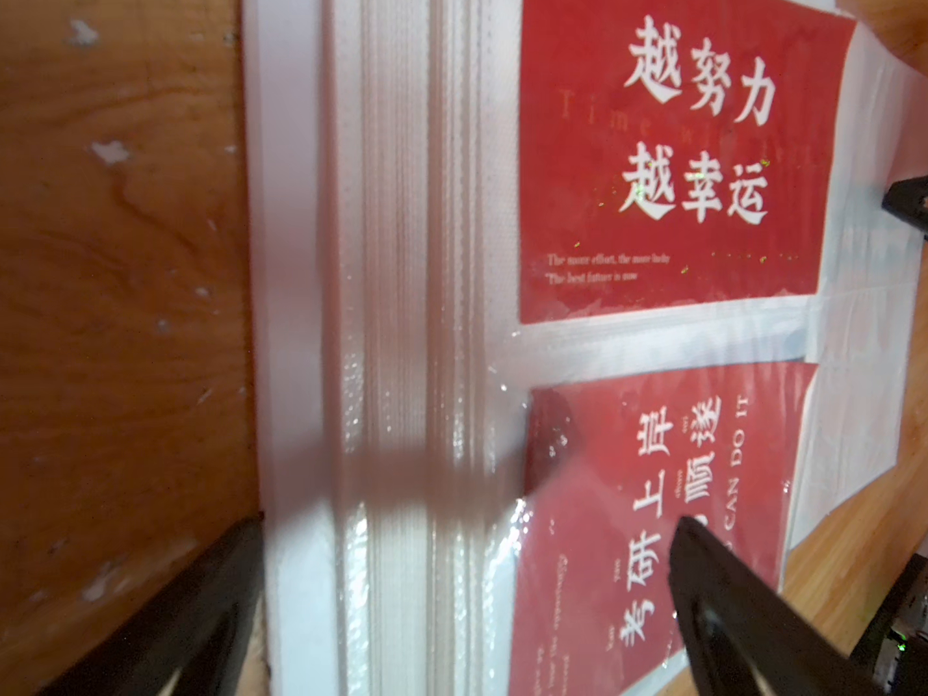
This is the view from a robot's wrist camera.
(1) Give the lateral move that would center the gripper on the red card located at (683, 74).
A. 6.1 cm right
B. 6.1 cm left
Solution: A. 6.1 cm right
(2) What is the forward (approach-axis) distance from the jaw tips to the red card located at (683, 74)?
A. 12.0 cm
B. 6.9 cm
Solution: B. 6.9 cm
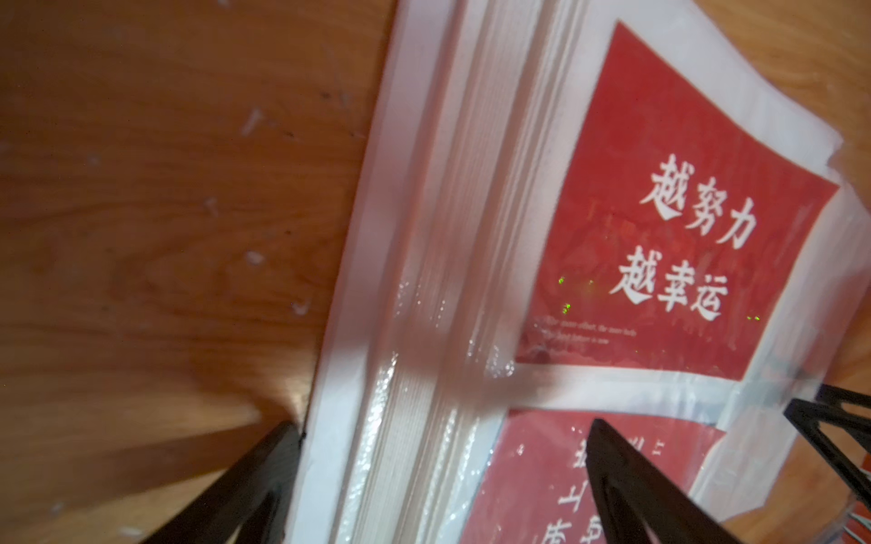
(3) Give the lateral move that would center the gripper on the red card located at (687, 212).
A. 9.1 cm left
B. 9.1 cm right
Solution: B. 9.1 cm right
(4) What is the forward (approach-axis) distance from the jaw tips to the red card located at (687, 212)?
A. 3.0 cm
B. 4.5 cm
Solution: B. 4.5 cm
